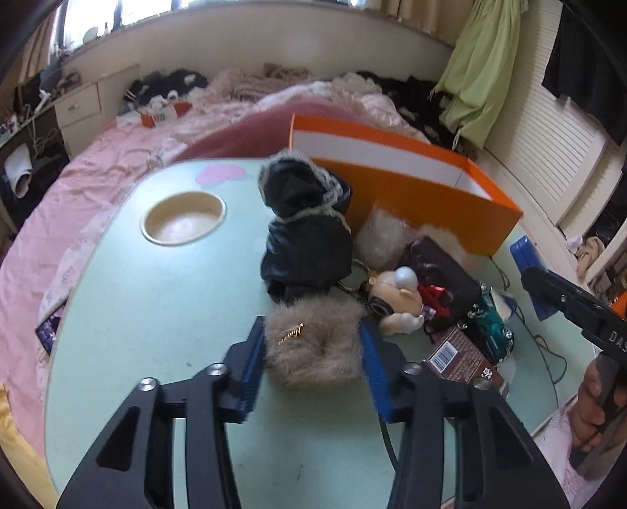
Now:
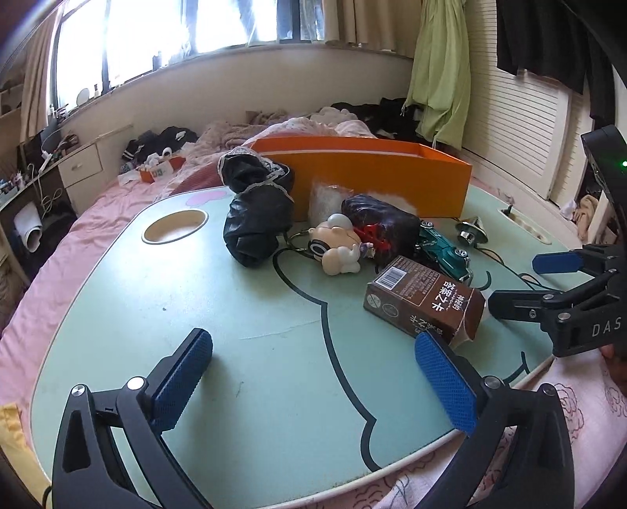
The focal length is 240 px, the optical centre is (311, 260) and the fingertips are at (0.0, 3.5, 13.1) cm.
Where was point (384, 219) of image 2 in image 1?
[453, 289]
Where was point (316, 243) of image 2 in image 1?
[378, 303]
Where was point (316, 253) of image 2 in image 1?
[375, 311]
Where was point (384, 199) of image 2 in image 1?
[439, 238]
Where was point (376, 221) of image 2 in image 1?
[442, 285]
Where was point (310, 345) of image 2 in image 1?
[371, 433]
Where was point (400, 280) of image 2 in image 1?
[451, 361]
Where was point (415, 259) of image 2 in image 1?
[466, 331]
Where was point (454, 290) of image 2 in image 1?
[489, 379]
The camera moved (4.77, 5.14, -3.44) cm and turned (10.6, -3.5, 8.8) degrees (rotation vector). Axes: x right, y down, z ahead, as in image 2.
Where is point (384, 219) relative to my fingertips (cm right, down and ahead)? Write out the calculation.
Match in image 1: (453, 289)
Lens distortion: too large to triangulate
Estimated depth ≈ 15.2 cm
Right of the camera ≈ 4.8 cm
Down from the camera ≈ -2.7 cm
From the fingertips = (right, down, depth) - fingertips = (4.8, -2.7, 15.2) - (0.0, 3.5, 13.1) = (4.8, -6.2, 2.1) cm
Between the fingers? no
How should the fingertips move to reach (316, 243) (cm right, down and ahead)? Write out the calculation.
Match in image 1: (378, 303)
Lens distortion: small
Corrected for the turn = (378, 303) rotated by (-10.6, 3.5, -8.8) degrees = (408, 339)
Disparity in y = 339 - 243 = 96 px
Pixels from centre = 339 - 260 = 79 px
Depth = (focal length · move down - pixels from centre · move ahead) / disparity = (240 · 5.14 - 79 · (-3.44)) / 96 = (1233.6 - (-271.76)) / 96 = 1505.36 / 96 = 15.7 cm
Right of the camera = (x - centre x) · depth / focal length = (316 - 311) · 15.7 / 240 = 0.3 cm
Down from the camera = (y - centre y) · depth / focal length = (243 - 260) · 15.7 / 240 = -1.1 cm
From the fingertips = (right, down, depth) - fingertips = (0.3, -1.1, 15.7) - (0.0, 3.5, 13.1) = (0.3, -4.6, 2.6) cm
Between the fingers? no
